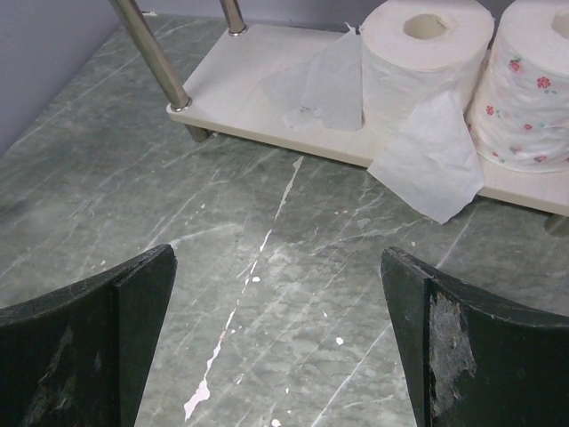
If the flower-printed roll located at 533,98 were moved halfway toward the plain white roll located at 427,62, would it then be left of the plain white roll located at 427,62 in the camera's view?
no
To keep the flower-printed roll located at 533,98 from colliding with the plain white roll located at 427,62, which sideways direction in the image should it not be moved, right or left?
left
